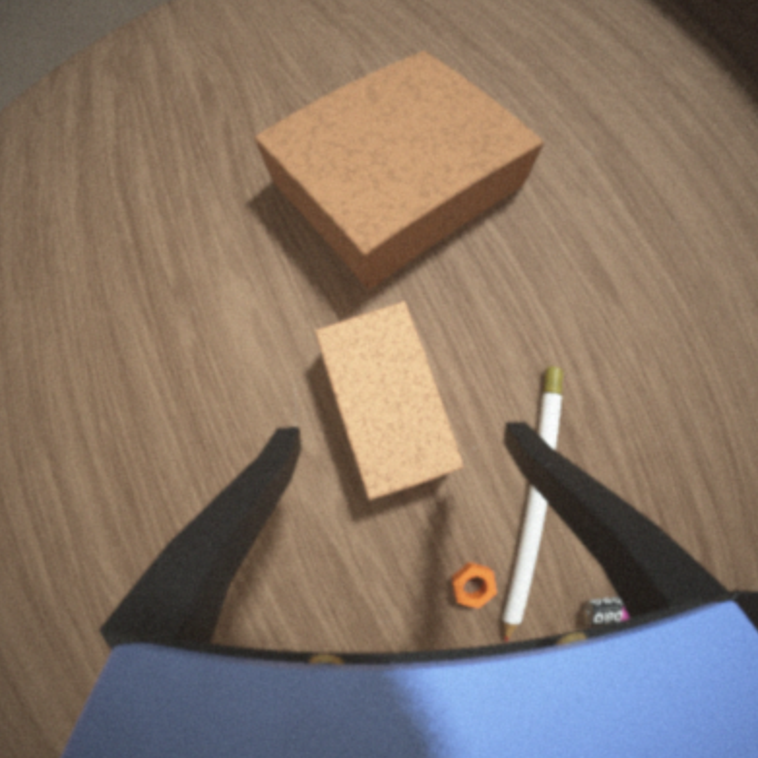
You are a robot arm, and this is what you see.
the nut horizontal offset from tool tip: right: 1.7 in
depth to the nut: 7.4 in
left/right shift for the pen: right: 2.7 in
finger alignment to the battery: right: 4.2 in, down: 4.0 in
